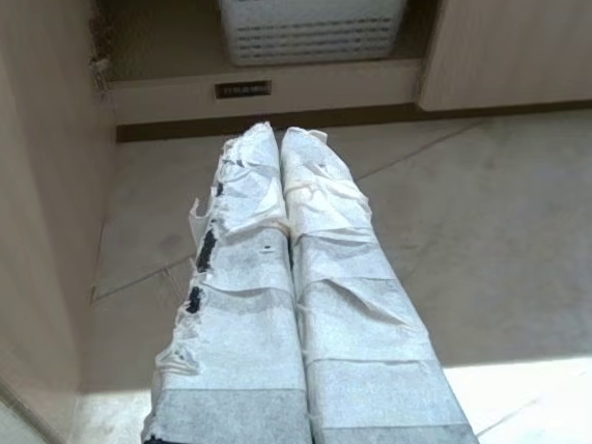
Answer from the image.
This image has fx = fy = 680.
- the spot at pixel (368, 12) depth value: 846 mm
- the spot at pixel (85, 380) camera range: 739 mm
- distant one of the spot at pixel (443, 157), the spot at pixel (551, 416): the spot at pixel (443, 157)
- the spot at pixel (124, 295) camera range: 798 mm
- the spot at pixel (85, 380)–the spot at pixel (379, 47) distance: 559 mm
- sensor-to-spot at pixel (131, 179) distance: 886 mm
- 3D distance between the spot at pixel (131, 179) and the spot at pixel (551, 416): 569 mm
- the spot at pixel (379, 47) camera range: 899 mm
